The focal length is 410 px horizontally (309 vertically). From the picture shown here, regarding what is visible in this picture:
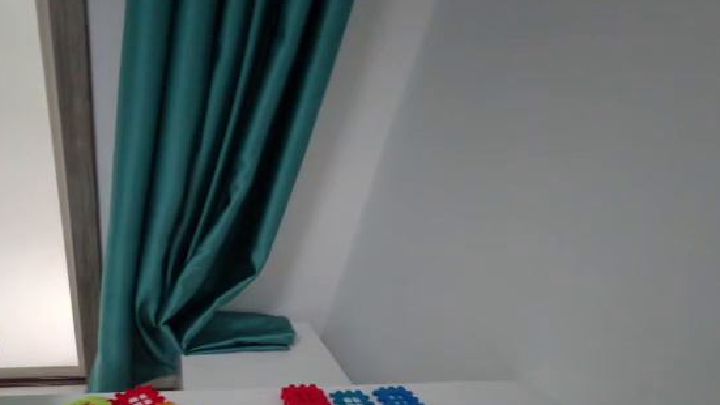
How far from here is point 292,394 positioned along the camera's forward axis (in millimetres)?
453

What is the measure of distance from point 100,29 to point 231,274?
70.0 cm

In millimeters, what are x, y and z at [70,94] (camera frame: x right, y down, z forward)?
(-562, -295, 780)

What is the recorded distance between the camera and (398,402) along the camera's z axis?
506mm

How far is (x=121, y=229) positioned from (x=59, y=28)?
0.485 meters

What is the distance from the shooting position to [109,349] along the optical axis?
823 mm

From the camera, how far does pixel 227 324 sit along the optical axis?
1.088m

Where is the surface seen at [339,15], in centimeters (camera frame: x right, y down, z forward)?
(-4.9, -39.6, 81.6)

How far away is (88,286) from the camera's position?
91.5 cm

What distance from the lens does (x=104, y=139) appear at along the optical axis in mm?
841

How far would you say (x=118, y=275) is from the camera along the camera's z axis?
790 millimetres

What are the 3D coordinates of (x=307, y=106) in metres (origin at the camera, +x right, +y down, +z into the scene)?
(-0.102, -0.227, 0.838)

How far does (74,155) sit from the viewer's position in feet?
2.685

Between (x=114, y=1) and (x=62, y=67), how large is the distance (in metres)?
0.177

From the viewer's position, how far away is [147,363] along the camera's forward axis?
0.965 m

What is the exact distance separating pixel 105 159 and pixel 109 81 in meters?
0.197
